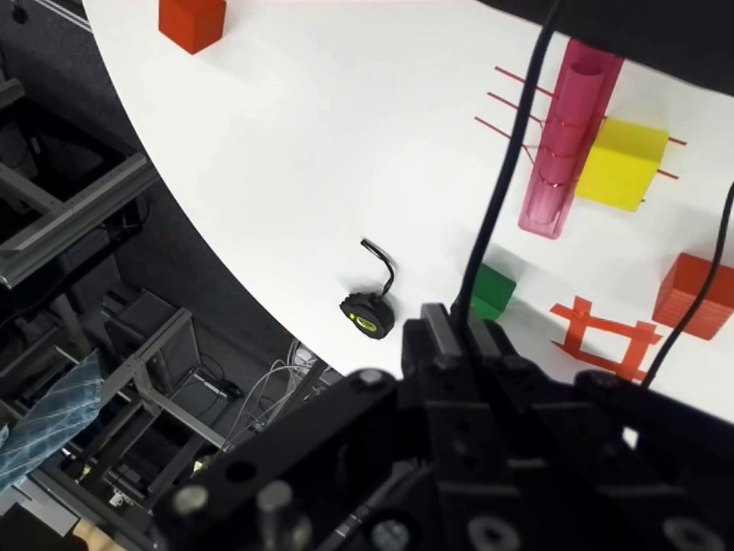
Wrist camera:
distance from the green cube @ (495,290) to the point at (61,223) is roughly 139.6 centimeters
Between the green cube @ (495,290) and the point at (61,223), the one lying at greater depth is the point at (61,223).
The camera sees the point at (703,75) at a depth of 41.5 centimeters.
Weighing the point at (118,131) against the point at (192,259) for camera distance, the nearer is the point at (118,131).
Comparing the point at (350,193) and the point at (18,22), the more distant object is the point at (18,22).
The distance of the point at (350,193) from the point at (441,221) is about 13.1 centimeters.
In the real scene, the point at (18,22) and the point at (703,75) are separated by 330.6 centimeters, point to point.
